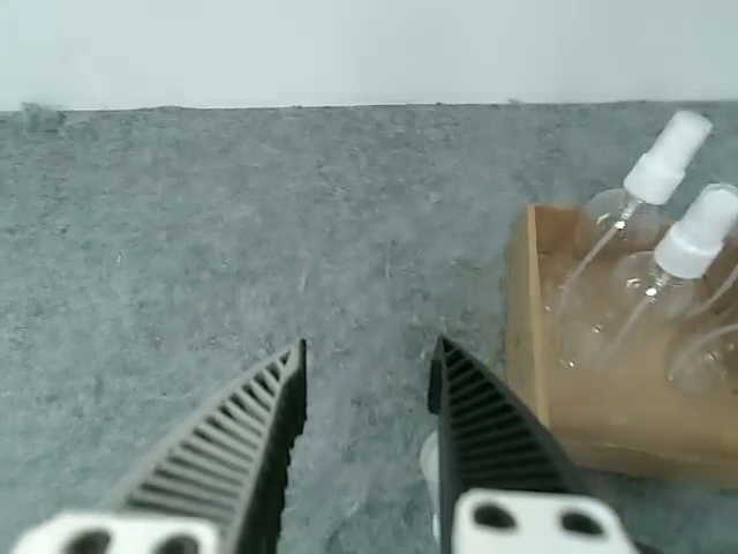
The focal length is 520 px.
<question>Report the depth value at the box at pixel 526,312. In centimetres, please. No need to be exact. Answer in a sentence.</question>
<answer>Along the camera's viewing axis, the box at pixel 526,312 is 30 centimeters out.</answer>
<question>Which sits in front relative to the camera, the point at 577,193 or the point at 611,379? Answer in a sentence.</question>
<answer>Of the point at 577,193 and the point at 611,379, the lower depth value goes to the point at 611,379.</answer>
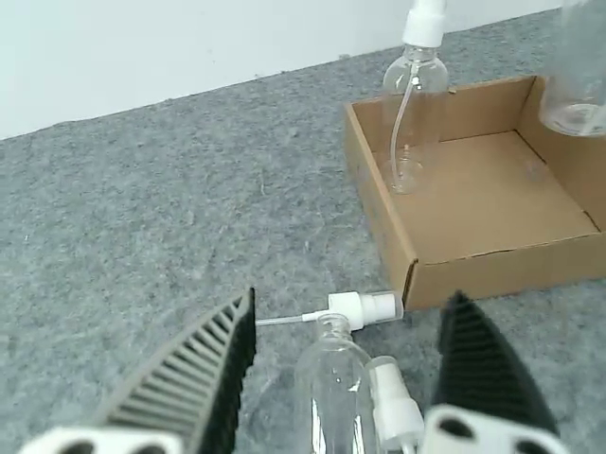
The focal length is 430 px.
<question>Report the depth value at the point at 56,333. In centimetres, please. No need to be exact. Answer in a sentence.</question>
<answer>Along the camera's viewing axis, the point at 56,333 is 29 centimeters out.</answer>
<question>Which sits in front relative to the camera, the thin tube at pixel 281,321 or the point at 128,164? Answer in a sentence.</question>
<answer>Of the thin tube at pixel 281,321 and the point at 128,164, the lower depth value goes to the thin tube at pixel 281,321.</answer>
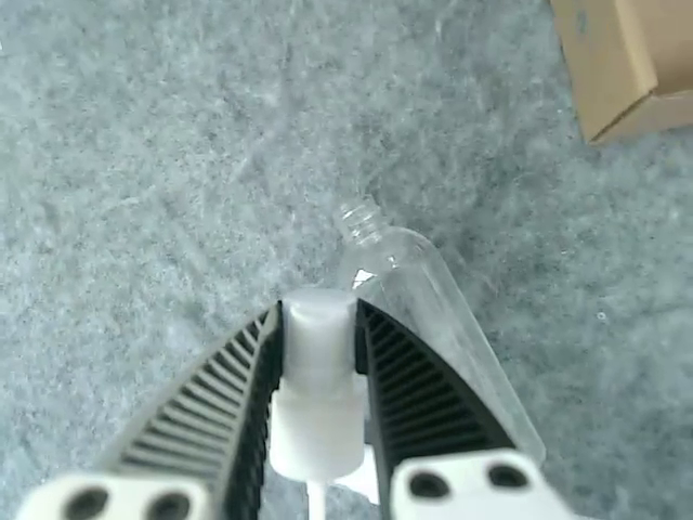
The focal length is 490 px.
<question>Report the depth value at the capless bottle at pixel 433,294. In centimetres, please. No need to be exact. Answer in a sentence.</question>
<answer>Along the camera's viewing axis, the capless bottle at pixel 433,294 is 20 centimeters out.</answer>
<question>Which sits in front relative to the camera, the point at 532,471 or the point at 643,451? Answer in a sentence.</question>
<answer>Of the point at 532,471 and the point at 643,451, the lower depth value goes to the point at 532,471.</answer>
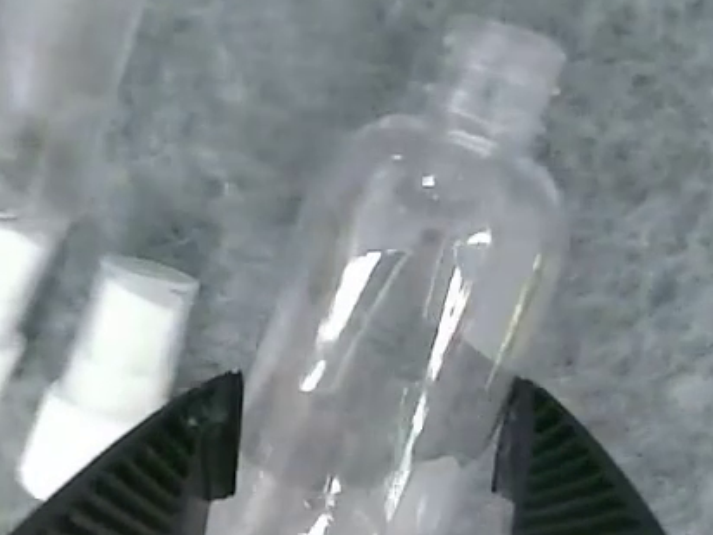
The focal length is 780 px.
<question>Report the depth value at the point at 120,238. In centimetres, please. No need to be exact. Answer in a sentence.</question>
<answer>Along the camera's viewing axis, the point at 120,238 is 14 centimeters out.</answer>
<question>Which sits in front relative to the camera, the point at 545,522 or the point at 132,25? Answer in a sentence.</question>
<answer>Of the point at 545,522 and the point at 132,25, the lower depth value goes to the point at 545,522.</answer>
